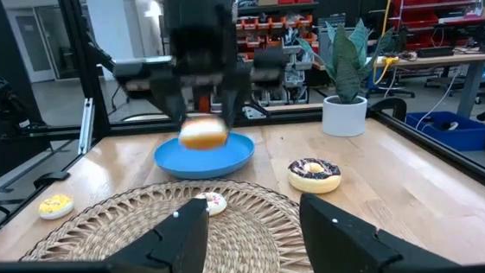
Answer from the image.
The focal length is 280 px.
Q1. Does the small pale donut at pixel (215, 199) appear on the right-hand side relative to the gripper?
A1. no

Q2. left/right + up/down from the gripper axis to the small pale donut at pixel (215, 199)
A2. 0.031 meters to the left and 0.134 meters down

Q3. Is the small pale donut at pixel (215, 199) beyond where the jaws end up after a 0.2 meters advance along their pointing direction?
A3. yes

